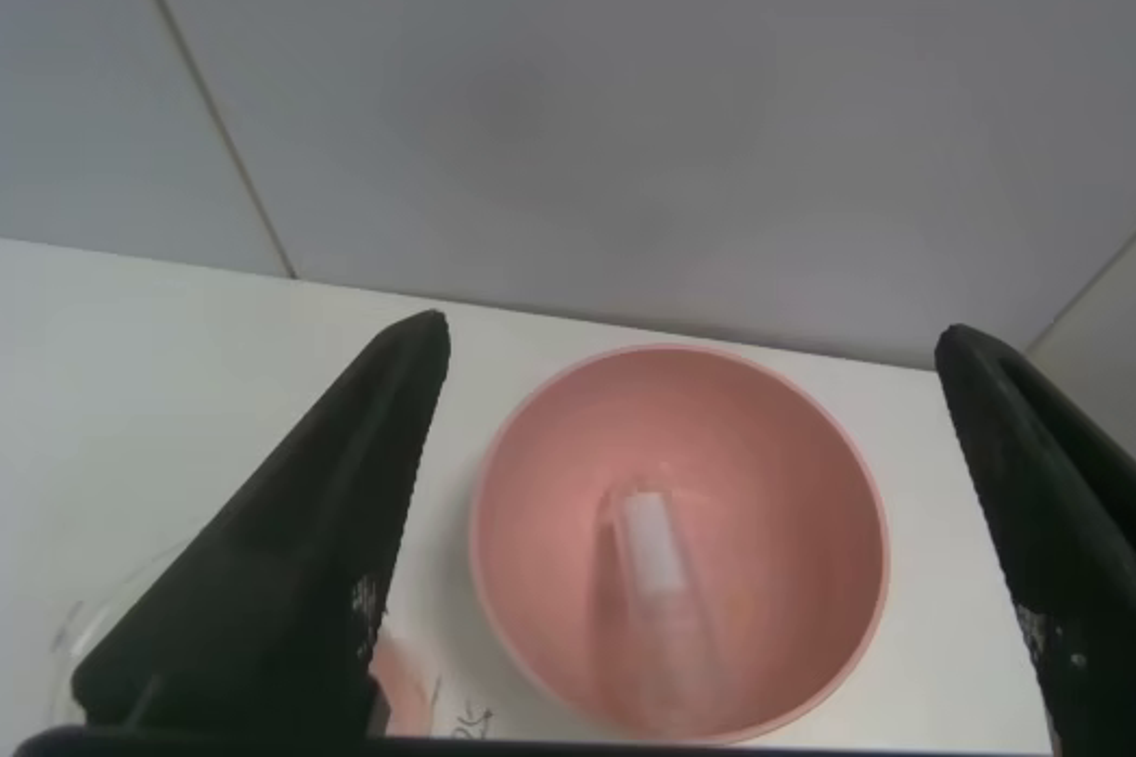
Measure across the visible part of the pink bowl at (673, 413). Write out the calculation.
Real size ≈ 14.5 cm
Edge pixels: (471, 544), (885, 544)
Size in pixels = 885 − 471 = 414 px
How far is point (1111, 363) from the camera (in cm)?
36.4
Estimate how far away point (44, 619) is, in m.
0.28
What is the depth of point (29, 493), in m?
0.31
